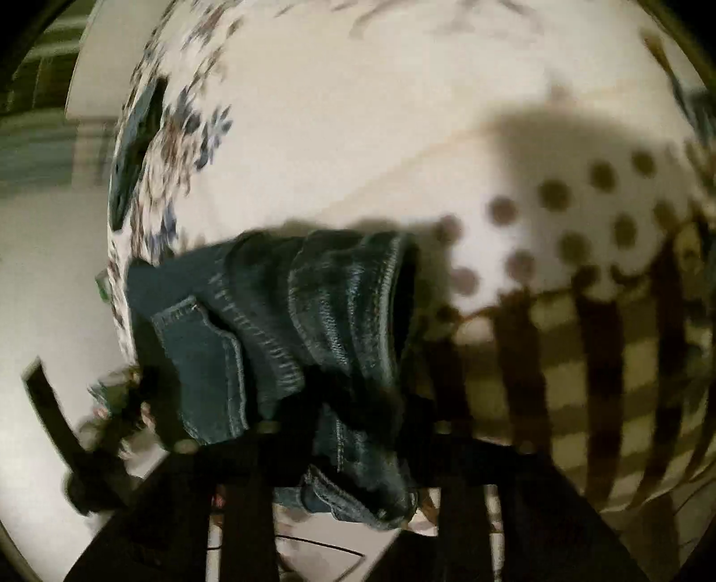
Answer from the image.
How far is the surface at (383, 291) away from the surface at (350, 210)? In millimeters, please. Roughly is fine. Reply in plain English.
About 62 millimetres, straight-line.
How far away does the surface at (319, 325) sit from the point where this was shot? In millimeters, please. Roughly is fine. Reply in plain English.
About 90 millimetres from the camera.
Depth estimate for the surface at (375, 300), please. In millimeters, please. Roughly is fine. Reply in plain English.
Looks like 80 millimetres.
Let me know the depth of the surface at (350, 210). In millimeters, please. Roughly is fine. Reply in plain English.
I'd estimate 125 millimetres.
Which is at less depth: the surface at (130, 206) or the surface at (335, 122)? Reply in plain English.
The surface at (335, 122) is closer.
